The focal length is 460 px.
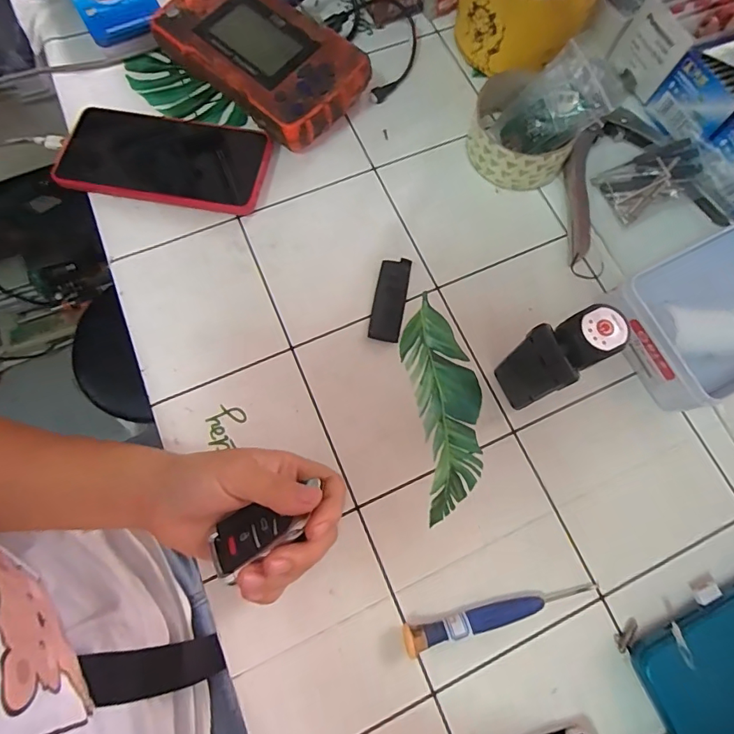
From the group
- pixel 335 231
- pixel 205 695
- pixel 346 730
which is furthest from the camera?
pixel 205 695

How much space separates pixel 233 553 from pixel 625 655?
0.806 feet

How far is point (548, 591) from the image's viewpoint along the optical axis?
299mm

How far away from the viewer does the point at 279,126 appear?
35.0 centimetres

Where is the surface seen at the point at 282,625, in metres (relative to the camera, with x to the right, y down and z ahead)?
(-0.051, 0.157, 0.299)

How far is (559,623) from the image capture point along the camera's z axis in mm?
297

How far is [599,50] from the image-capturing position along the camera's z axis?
393 mm

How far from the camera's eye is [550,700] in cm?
28.8

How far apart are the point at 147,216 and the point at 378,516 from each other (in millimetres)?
291

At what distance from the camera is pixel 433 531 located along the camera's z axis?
311 mm

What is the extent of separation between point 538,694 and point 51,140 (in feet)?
1.743

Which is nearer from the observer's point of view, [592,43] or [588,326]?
[588,326]

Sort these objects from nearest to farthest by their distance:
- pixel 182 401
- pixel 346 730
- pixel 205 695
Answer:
pixel 346 730 < pixel 182 401 < pixel 205 695

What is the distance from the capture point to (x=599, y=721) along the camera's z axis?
0.285 m

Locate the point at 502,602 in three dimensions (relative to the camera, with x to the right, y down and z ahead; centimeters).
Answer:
(8.4, 14.3, 29.4)

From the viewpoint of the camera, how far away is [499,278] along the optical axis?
35.7 centimetres

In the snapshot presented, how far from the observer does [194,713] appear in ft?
1.308

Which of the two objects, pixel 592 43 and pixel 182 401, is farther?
pixel 592 43

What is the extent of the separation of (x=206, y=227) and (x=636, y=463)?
0.366m

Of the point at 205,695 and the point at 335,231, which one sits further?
the point at 205,695

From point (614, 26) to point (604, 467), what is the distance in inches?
14.80

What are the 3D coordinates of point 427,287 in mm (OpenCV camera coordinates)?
(47, -63, 353)

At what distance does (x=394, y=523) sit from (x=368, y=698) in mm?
97
